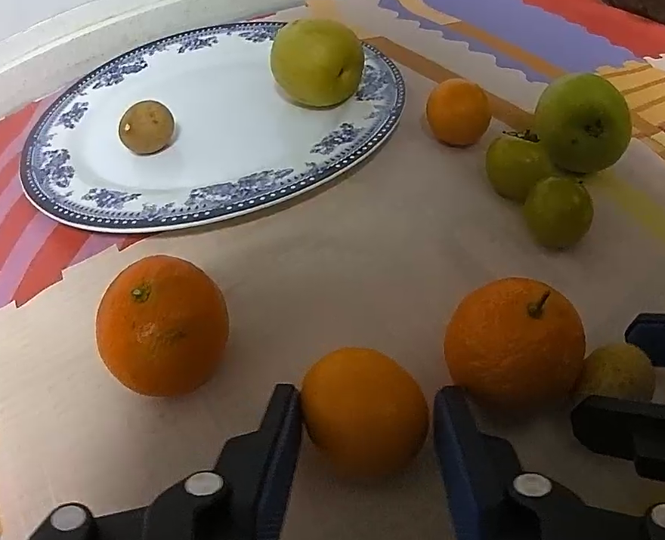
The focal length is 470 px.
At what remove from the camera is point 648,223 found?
18.2 centimetres

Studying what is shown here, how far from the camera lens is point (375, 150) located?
0.215 meters

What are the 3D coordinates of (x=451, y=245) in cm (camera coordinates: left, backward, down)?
(-4.5, -17.4, -0.9)

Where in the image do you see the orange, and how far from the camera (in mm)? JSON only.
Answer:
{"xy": [366, 411], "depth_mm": 104}

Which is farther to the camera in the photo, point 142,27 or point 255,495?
point 142,27

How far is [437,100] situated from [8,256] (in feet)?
0.710

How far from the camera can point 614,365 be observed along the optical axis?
113mm

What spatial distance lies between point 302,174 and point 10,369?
0.463ft

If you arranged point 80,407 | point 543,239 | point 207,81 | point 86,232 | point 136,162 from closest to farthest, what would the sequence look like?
1. point 80,407
2. point 543,239
3. point 86,232
4. point 136,162
5. point 207,81

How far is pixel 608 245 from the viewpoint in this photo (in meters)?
0.172

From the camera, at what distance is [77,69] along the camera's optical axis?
0.280 metres

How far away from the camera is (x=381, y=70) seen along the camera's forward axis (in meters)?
0.251

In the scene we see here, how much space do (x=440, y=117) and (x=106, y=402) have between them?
183 millimetres

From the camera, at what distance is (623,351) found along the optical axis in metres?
0.117

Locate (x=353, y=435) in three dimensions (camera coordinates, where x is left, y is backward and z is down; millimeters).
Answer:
(-4, -103, 38)

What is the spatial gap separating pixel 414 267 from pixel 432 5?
12.53 inches

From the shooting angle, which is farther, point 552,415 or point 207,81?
point 207,81

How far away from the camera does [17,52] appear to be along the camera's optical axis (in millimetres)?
254
